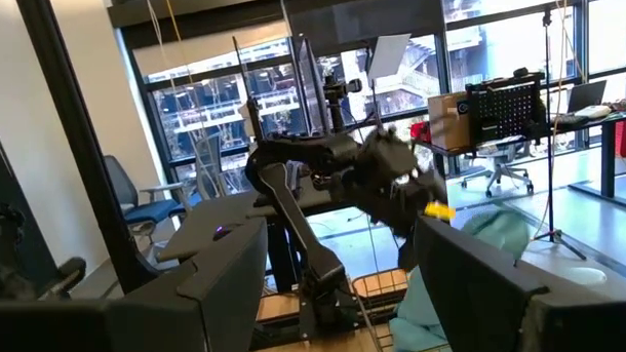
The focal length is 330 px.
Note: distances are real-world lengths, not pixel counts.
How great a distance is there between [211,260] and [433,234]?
5.8 centimetres

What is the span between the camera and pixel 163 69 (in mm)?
3490

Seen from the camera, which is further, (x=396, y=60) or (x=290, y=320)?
(x=396, y=60)

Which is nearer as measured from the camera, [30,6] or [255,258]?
[255,258]

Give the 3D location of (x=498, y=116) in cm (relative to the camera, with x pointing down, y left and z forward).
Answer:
(-39.6, -123.1, 219.3)

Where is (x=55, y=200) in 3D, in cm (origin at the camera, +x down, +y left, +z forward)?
(20.8, 216.9, 278.6)

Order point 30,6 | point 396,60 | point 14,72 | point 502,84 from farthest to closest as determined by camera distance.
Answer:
1. point 396,60
2. point 14,72
3. point 502,84
4. point 30,6

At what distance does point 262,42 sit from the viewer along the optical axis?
3457 millimetres

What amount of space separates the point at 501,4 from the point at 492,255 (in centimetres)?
429.6

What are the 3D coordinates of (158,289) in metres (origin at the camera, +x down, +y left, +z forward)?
(0.021, 0.028, 0.061)

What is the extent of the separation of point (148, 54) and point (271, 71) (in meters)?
1.293

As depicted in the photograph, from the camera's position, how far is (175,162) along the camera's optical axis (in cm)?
370.6

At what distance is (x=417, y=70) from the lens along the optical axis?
11.671 ft

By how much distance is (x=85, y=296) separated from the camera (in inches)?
113.88

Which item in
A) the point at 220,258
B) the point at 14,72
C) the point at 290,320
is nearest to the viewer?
the point at 220,258

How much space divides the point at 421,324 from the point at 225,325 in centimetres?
56.1

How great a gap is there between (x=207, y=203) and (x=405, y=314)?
4.017ft

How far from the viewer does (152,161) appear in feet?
11.468

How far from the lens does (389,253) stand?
8.771 ft

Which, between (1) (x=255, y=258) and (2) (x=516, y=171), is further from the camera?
(2) (x=516, y=171)

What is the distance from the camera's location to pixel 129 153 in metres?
3.403

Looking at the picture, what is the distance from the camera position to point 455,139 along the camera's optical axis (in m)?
2.337

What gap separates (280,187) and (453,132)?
196.0 cm
